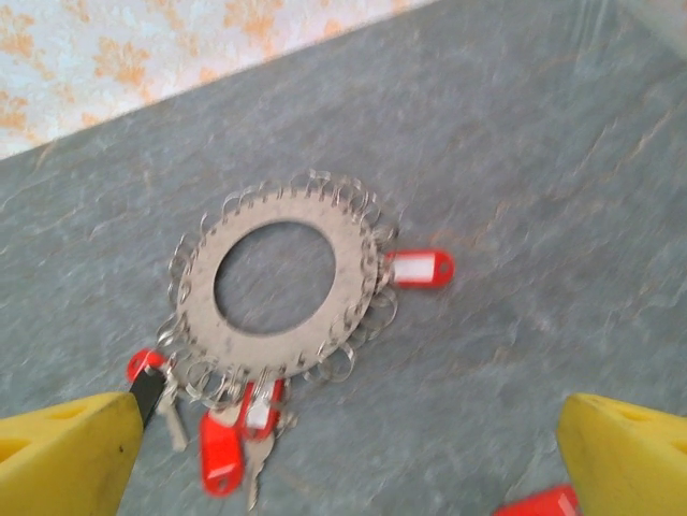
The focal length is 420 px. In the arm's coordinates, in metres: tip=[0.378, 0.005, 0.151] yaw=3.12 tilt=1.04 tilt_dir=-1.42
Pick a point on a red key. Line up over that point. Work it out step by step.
Red key: at (419, 268)
Spot straight below the gripper: (424, 470)
Error right in the image ≈ 0.008 m
Error up in the image ≈ 0.106 m
Image right, in the arm's axes = (cos(yaw), sin(yaw)) = (cos(3.12), sin(3.12)) = (-1.000, 0.022)
Image up, in the arm's axes = (-sin(yaw), cos(yaw)) = (-0.022, -1.000)
Move = error right × image right + error up × image up = 0.008 × (-1.000, 0.022) + 0.106 × (-0.022, -1.000) = (-0.010, -0.106) m
Goal = tip + move = (0.378, 0.005) + (-0.010, -0.106) = (0.368, -0.101) m
Length of the move = √((-0.010)² + (-0.106)²) = 0.106 m
Lined up before the move (within 0.02 m)? 0.106 ≥ 0.02, so no
